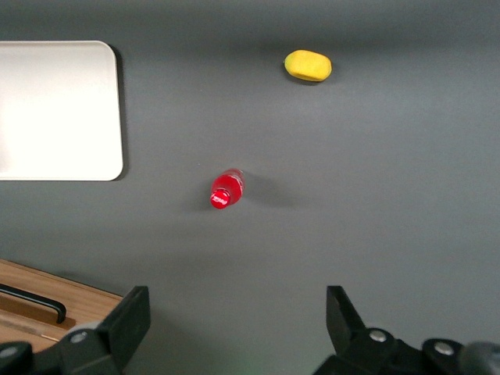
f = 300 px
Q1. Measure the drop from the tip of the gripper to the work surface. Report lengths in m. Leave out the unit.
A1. 0.458

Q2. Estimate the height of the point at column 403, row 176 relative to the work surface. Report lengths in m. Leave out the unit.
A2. 0.000

